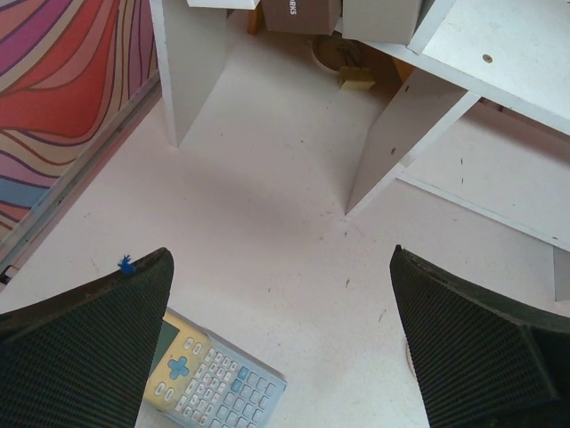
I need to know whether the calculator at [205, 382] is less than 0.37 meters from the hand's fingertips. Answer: Yes
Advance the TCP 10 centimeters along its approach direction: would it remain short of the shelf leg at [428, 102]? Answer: Yes
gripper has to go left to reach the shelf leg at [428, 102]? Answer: No
